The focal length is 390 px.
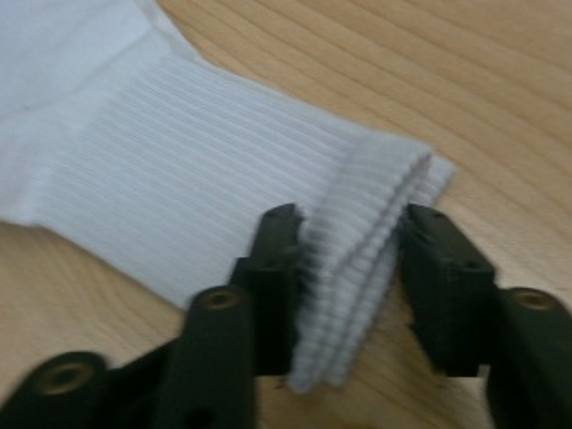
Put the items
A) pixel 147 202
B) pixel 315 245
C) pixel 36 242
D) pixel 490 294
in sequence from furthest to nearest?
pixel 36 242
pixel 147 202
pixel 315 245
pixel 490 294

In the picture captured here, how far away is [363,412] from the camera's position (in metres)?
0.104

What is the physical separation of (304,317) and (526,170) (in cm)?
8.4

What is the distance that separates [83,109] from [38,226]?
0.136 feet

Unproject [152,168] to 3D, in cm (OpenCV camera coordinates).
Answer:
(-4.0, -1.4, 12.1)

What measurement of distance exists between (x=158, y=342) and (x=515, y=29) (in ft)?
0.519

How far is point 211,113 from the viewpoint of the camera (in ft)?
0.413

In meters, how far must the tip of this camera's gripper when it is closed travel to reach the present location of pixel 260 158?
0.034

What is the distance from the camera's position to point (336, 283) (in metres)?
0.088

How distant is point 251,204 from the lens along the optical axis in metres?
0.109

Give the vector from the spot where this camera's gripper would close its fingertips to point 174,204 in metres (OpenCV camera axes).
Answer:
(-0.050, -0.009, 0.003)

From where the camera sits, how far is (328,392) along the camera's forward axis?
10.6 centimetres

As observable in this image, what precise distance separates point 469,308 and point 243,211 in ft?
0.205

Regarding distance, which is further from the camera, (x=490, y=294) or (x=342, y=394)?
(x=342, y=394)

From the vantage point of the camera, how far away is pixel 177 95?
5.21 inches

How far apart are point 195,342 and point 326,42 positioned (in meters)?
0.122

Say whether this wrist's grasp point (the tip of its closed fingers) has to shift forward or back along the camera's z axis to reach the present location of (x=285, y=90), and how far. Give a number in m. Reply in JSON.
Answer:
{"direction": "forward", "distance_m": 0.030}

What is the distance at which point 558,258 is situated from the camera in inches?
4.16

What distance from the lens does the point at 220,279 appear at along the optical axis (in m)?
0.101

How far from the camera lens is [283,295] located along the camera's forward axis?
0.236 ft

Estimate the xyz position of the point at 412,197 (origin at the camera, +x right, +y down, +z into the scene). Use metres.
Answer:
(0.032, -0.004, 0.096)

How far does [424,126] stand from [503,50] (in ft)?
0.133

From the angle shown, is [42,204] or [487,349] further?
[42,204]

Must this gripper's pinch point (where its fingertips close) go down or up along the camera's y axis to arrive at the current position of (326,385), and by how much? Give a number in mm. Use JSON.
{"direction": "down", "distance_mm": 40}

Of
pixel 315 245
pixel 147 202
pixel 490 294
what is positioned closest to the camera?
pixel 490 294

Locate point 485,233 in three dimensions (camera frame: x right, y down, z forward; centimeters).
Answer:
(6.0, 0.6, 11.2)

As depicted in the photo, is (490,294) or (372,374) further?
(372,374)
